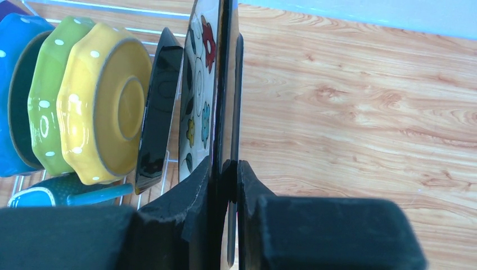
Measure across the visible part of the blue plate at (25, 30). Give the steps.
True span ≈ 17.3 cm
Edge pixels: (26, 172), (27, 16)
Span in pixels = √((27 − 26)² + (172 − 16)²) = 156 px
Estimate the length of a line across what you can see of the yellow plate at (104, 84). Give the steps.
True span ≈ 16.7 cm
Edge pixels: (88, 184), (113, 28)
Span in pixels = √((113 − 88)² + (184 − 28)²) = 158 px
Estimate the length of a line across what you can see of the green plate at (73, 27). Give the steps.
True span ≈ 15.8 cm
Edge pixels: (45, 169), (67, 16)
Span in pixels = √((67 − 45)² + (169 − 16)²) = 155 px
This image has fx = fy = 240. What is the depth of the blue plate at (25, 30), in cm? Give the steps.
Distance = focal length × true span ÷ span in pixels = 240 × 17.3 ÷ 156 = 26.6 cm
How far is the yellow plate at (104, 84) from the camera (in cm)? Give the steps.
Distance = focal length × true span ÷ span in pixels = 240 × 16.7 ÷ 158 = 25.4 cm
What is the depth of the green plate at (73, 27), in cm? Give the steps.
Distance = focal length × true span ÷ span in pixels = 240 × 15.8 ÷ 155 = 24.5 cm
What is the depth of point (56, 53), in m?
0.217
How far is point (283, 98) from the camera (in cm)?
42.4
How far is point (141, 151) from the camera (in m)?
0.216
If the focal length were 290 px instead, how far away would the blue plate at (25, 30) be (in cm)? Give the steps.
Distance = focal length × true span ÷ span in pixels = 290 × 17.3 ÷ 156 = 32.2 cm
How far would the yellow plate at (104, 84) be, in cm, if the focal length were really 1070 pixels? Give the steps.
Distance = focal length × true span ÷ span in pixels = 1070 × 16.7 ÷ 158 = 113.1 cm
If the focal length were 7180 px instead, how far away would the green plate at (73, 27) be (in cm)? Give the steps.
Distance = focal length × true span ÷ span in pixels = 7180 × 15.8 ÷ 155 = 731.9 cm
